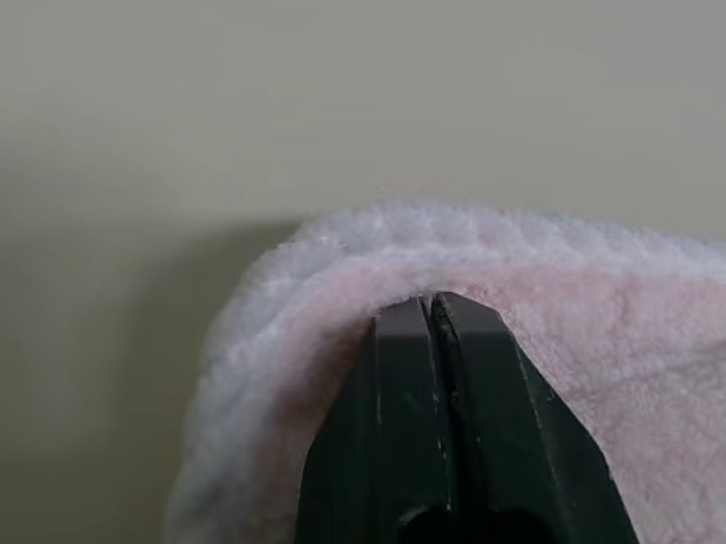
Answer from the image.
The spot at (676, 368): more than 20cm from the lens or not? (yes/no)
No.

So is the spot at (211, 371) further from the camera than 13cm, would you say? (yes/no)
No.

How far is it from the spot at (400, 216) over to the spot at (676, 368), in centimeters? Round it. Tell me briefly.
My estimate is 6cm.

am i right that the spot at (444, 286) is further from camera than the spot at (251, 473)
(yes/no)
Yes.

What's the distance from my viewpoint to the spot at (30, 311), in centimeters? Round it. Tell me briefly.
Around 9cm.

Looking at this photo, what's the depth of the spot at (332, 211), in centimeters? Round it. Tell me briefly.
It's roughly 10cm from the lens.

